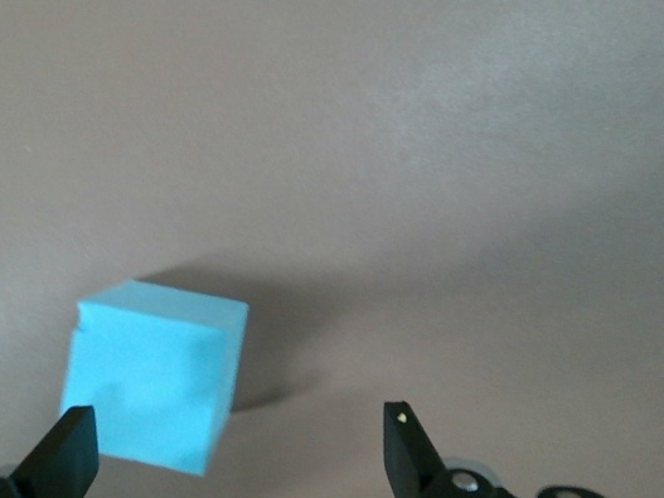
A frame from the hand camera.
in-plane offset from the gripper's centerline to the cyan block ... 3.5 centimeters left, then 1.1 centimeters up
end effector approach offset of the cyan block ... 2.6 centimeters
